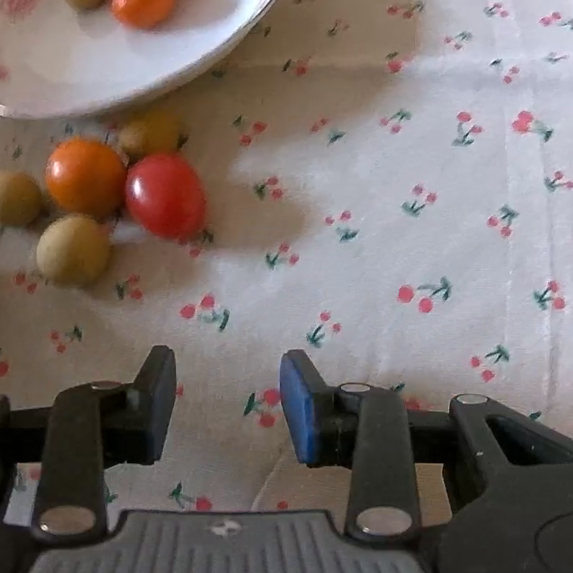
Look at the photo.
- What width must the gripper clear to close on the small red tomato near (165, 199)? No need to be exact.
- 3 centimetres
- Which has the larger depth value, the pale round fruit near (73, 251) or the orange near (141, 3)?
- The orange
- What is the depth value of the small red tomato near (165, 199)? No need to be exact.
- 20 centimetres
